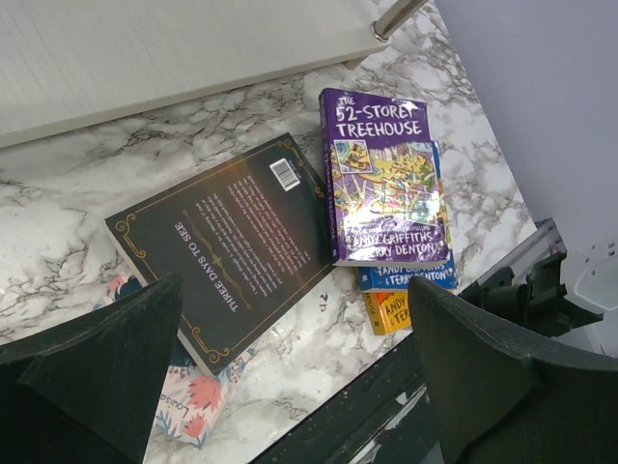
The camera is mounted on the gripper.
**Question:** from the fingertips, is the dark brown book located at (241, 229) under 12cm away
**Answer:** no

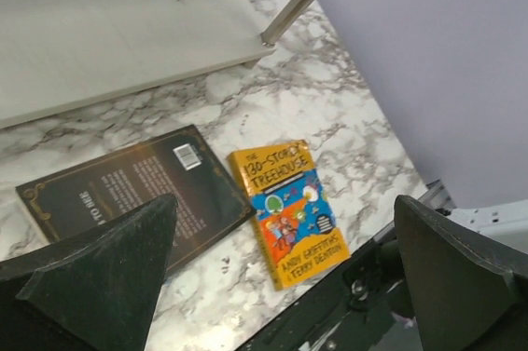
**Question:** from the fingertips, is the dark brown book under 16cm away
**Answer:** no

